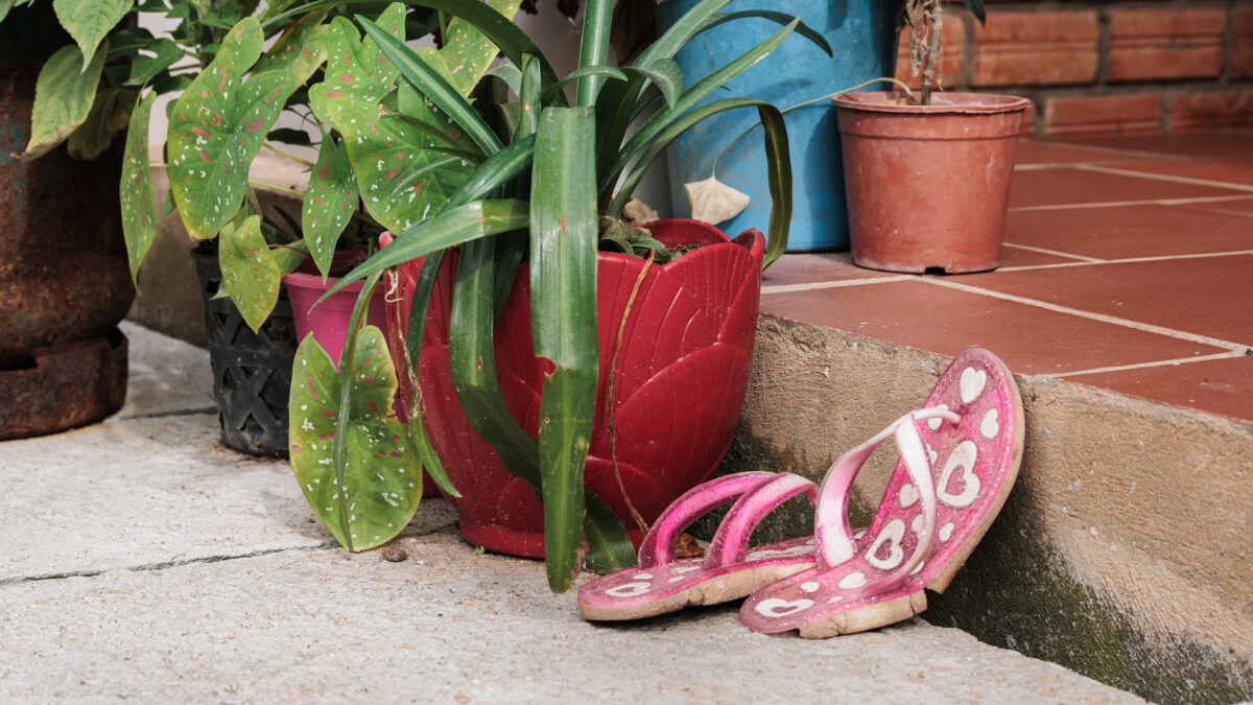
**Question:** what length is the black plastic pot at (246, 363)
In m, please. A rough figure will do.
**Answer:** About 0.16 meters.

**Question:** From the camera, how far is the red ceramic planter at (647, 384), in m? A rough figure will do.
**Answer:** About 1.16 meters from the camera.

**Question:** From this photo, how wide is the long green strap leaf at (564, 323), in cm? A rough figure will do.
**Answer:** Best guess: 3 centimeters.

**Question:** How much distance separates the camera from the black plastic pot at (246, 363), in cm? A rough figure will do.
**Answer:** 143 centimeters.

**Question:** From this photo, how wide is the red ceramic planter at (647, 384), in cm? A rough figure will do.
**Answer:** 21 centimeters, roughly.

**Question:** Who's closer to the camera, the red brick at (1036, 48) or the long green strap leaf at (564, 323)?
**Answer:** The long green strap leaf is the nearer one.

